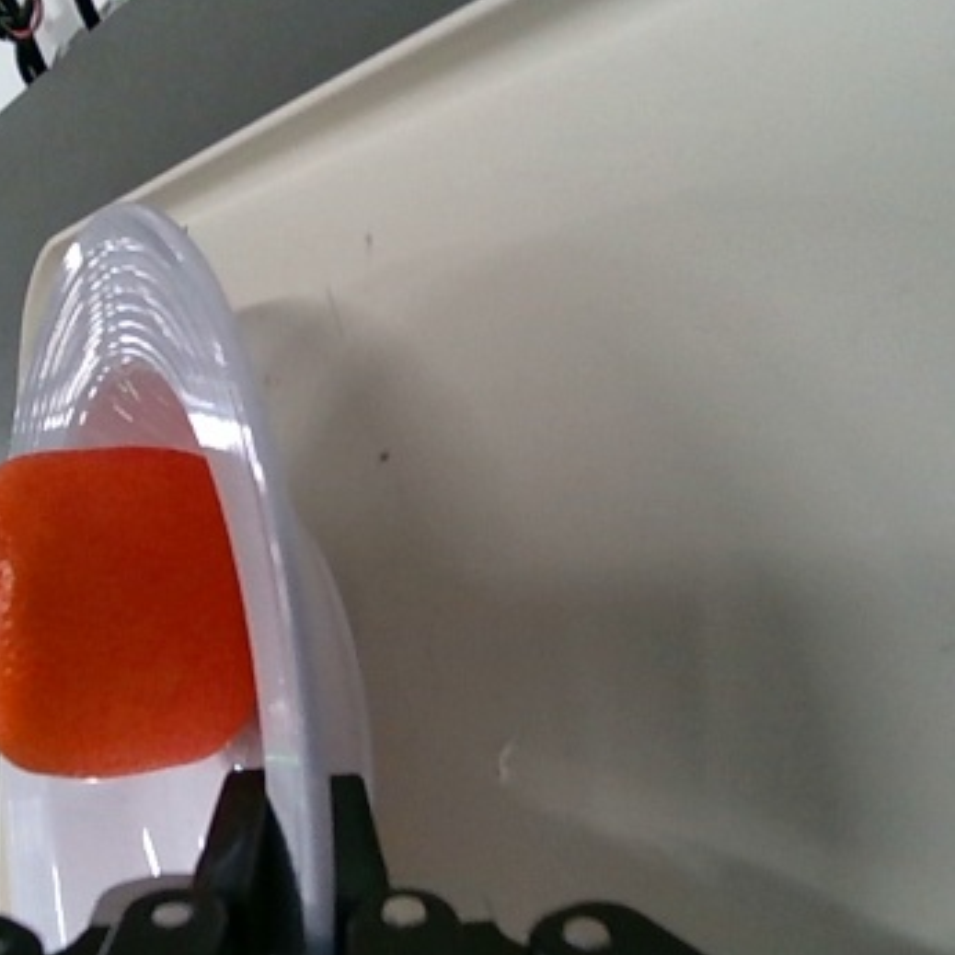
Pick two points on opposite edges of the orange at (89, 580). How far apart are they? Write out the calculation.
Real size ≈ 6.3 cm
Edge pixels: (71, 451), (117, 773)
Size in the image = √((117 - 71)² + (773 - 451)²) = 325 px
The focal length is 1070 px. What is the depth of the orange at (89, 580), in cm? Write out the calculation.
Depth = focal length · real size / size in the image = 1070 · 6.3 / 325 = 20.7 cm
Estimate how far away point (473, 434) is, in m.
0.204
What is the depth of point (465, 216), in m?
0.210
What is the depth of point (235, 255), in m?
0.284
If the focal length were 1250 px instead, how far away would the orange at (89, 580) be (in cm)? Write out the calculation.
Depth = focal length · real size / size in the image = 1250 · 6.3 / 325 = 24.2 cm
